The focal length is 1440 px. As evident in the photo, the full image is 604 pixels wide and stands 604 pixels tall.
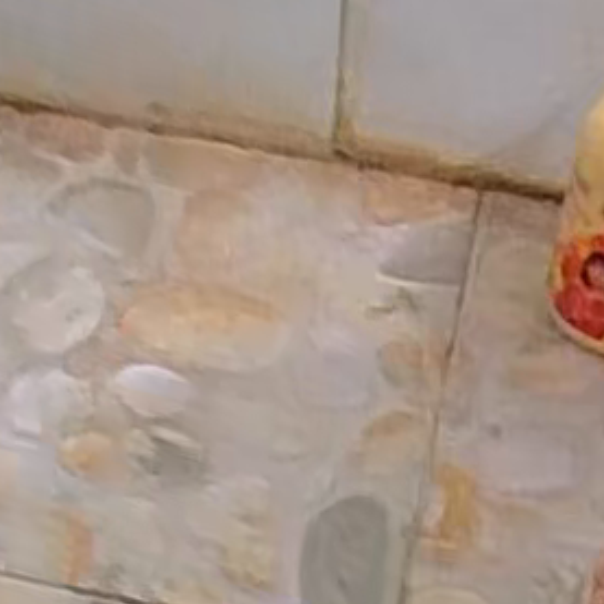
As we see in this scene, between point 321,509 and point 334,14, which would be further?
point 334,14

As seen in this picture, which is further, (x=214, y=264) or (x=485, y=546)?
(x=214, y=264)

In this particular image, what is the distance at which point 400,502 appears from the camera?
666mm

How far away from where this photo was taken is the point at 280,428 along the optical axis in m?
0.701

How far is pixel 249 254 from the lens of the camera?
31.26 inches

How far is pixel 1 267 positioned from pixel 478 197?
267 millimetres

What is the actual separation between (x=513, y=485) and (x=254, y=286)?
0.607 feet

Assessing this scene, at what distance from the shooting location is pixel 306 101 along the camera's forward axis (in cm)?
83.3

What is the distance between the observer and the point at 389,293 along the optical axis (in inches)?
30.10

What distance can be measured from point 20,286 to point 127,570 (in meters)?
0.198

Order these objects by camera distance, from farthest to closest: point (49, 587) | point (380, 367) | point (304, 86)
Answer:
point (304, 86) > point (380, 367) > point (49, 587)

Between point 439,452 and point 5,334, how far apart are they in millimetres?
231

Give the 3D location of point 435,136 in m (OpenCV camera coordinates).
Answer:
(0.077, -0.096, 0.848)

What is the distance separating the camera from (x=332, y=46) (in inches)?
32.95

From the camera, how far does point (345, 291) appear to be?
0.767 metres

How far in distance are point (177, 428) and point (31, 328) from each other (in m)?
0.102

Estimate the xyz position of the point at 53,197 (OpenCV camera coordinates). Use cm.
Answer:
(-13.8, -5.7, 80.9)

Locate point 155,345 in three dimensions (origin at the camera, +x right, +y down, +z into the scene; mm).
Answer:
(-74, 22, 736)

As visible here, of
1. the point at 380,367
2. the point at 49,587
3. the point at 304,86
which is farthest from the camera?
the point at 304,86

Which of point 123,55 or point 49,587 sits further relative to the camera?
point 123,55

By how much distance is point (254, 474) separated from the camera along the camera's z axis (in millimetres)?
679

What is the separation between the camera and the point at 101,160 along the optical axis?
0.828 metres

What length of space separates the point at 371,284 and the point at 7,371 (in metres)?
0.196
